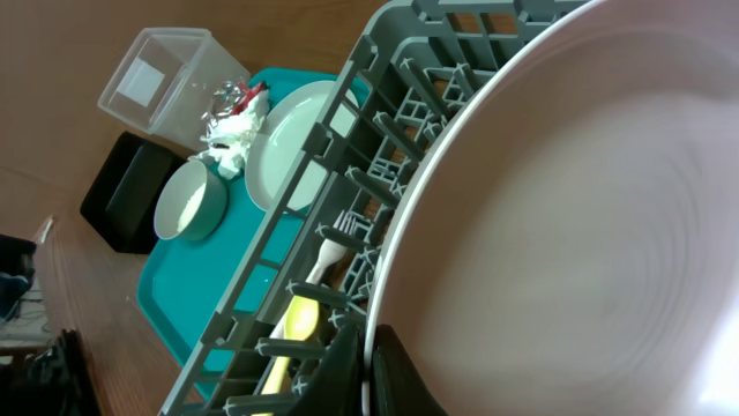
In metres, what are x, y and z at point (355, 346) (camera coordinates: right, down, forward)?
(-0.002, 0.029, 0.078)

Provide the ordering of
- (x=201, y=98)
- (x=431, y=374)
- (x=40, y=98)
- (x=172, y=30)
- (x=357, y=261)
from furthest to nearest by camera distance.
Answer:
(x=40, y=98) > (x=172, y=30) > (x=201, y=98) > (x=357, y=261) > (x=431, y=374)

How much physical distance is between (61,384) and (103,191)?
37.5 cm

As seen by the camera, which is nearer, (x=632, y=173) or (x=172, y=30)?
(x=632, y=173)

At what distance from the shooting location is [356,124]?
36.4 cm

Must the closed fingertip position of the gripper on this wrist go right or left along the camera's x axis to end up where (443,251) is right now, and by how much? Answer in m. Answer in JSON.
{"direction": "right", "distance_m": 0.024}

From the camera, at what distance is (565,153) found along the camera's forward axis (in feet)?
0.41

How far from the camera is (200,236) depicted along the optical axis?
52.4 centimetres

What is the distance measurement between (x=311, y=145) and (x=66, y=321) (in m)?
0.68

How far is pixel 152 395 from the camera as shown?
0.49m

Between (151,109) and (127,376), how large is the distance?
540 mm

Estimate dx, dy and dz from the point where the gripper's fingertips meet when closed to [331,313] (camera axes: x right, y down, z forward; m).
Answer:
(-0.032, 0.066, 0.260)

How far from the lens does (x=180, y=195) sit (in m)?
0.57

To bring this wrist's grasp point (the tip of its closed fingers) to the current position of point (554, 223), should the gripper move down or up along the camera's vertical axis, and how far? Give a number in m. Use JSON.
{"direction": "up", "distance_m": 0.029}

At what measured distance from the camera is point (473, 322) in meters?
0.13

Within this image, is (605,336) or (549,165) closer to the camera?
(549,165)

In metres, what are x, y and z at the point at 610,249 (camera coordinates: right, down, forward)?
(0.091, 0.016, 0.138)

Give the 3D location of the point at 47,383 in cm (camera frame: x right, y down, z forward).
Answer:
(-47.1, 26.1, 54.9)

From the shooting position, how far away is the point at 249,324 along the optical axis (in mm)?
348

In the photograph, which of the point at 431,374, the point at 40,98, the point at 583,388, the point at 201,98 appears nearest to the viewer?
the point at 431,374

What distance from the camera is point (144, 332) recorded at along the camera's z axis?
548 mm

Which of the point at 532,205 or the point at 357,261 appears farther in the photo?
the point at 357,261

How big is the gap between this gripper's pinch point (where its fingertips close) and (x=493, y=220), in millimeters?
59

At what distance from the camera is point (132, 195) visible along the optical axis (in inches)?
28.62

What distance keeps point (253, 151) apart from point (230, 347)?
272 mm

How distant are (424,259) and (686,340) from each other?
0.13 meters

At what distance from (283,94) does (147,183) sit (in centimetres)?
35.1
